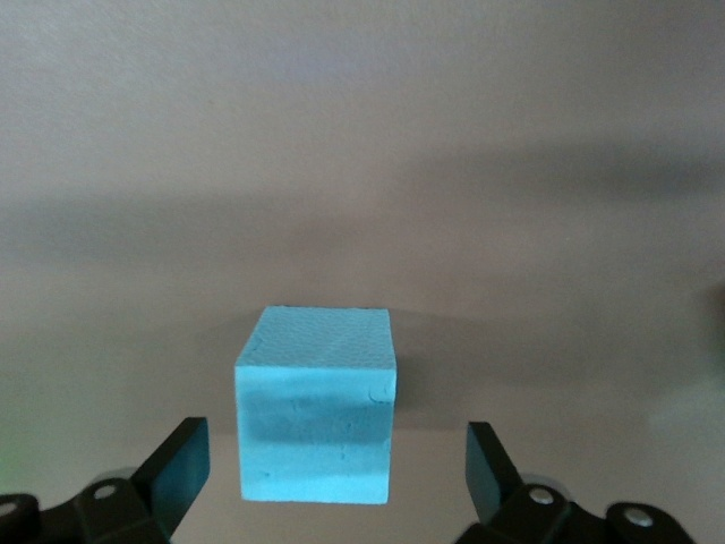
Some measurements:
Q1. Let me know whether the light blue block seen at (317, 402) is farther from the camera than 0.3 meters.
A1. no

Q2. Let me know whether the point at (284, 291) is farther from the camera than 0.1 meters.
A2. yes

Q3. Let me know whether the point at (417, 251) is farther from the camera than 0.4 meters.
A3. no

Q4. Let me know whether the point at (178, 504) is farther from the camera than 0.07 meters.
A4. yes

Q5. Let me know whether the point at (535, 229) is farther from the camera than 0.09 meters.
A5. yes

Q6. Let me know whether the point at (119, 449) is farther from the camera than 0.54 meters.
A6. no

